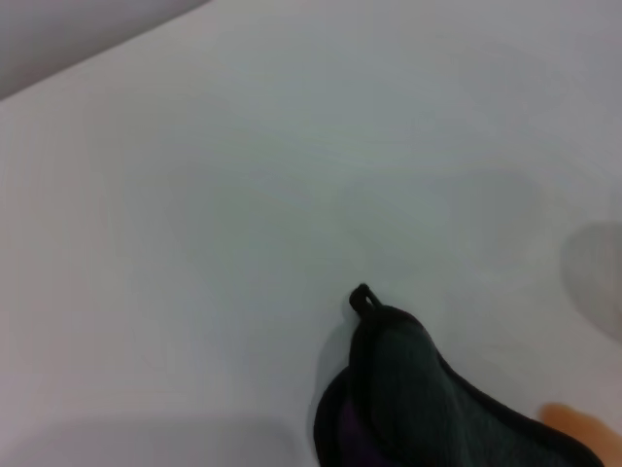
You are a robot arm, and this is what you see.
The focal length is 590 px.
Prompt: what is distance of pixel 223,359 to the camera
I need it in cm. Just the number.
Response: 23.7

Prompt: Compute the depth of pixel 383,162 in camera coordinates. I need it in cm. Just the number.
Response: 30.7

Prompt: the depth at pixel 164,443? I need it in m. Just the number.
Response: 0.217

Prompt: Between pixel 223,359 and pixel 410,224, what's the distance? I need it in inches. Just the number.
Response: 4.4

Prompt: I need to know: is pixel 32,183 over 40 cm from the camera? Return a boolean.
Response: false

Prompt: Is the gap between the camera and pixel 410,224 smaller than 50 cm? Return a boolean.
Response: true

